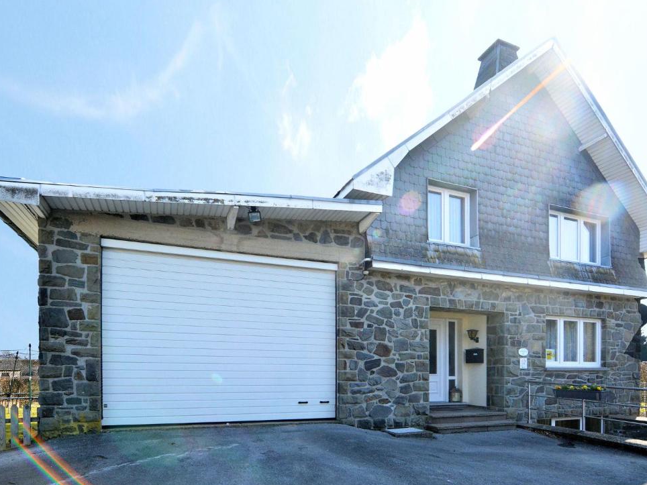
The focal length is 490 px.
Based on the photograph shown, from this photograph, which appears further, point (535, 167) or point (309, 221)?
point (535, 167)

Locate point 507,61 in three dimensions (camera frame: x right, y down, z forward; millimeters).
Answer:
(4626, -4566, 12242)

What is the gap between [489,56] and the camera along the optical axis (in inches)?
491

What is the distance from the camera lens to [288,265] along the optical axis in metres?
8.38

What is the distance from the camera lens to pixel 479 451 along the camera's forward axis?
750 centimetres

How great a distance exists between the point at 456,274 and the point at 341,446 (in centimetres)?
425

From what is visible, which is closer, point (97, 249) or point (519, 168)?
point (97, 249)

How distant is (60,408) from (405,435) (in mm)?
5296

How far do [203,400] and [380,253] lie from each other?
3938 millimetres

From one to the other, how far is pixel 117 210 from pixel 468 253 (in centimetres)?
671

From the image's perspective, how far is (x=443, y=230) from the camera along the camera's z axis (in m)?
10.1

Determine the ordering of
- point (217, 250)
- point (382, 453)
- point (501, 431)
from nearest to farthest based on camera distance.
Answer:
point (382, 453), point (217, 250), point (501, 431)

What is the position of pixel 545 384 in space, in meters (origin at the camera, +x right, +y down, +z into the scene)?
(4.61, 2.95, 10.07)

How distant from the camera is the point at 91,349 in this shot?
684 cm

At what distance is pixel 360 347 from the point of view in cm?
861

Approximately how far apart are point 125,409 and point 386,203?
554 centimetres

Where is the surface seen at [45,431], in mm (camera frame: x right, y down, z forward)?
(-3712, 2526, 6503)

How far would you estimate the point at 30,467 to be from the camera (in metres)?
5.40

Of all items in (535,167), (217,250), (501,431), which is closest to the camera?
(217,250)

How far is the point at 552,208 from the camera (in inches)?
451

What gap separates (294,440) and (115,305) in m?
3.28

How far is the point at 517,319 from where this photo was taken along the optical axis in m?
10.5

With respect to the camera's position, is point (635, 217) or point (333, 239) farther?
point (635, 217)
